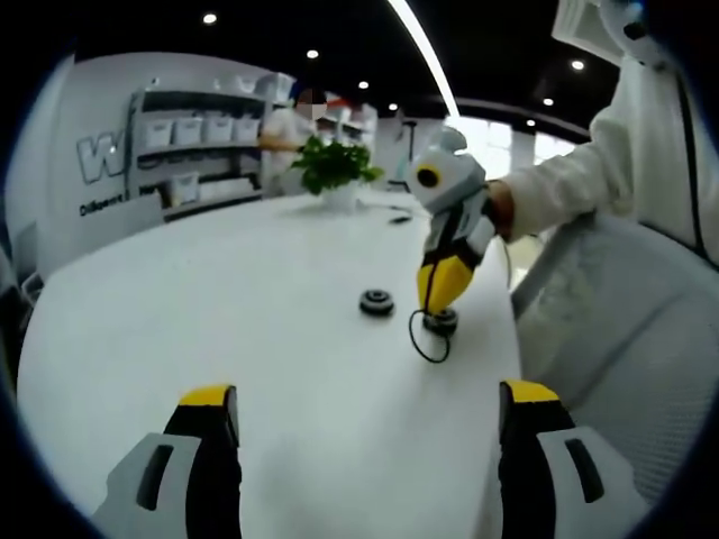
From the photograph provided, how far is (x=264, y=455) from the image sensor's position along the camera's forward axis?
11.6 cm

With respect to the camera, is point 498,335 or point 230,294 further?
point 230,294

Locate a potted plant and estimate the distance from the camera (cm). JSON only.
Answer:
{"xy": [331, 167], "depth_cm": 81.3}

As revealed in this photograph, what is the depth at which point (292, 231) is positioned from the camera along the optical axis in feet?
2.02

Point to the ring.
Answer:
[427, 338]

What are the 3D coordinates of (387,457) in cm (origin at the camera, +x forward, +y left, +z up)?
(12.6, -1.5, -12.2)

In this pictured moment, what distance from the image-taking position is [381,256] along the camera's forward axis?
473 mm

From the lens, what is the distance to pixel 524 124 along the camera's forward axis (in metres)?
3.65

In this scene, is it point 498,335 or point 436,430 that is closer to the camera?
point 436,430

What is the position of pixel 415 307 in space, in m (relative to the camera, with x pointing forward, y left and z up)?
(0.308, -0.067, -0.042)

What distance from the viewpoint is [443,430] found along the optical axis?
145 mm

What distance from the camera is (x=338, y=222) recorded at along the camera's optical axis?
0.73 metres

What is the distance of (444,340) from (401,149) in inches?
215.12

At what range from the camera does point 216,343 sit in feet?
0.69

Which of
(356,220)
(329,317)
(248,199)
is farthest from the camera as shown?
(248,199)

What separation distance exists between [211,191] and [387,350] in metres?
2.58

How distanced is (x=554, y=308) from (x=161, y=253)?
79.9 cm

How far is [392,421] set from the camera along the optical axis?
0.508 ft

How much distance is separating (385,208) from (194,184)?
6.460 feet
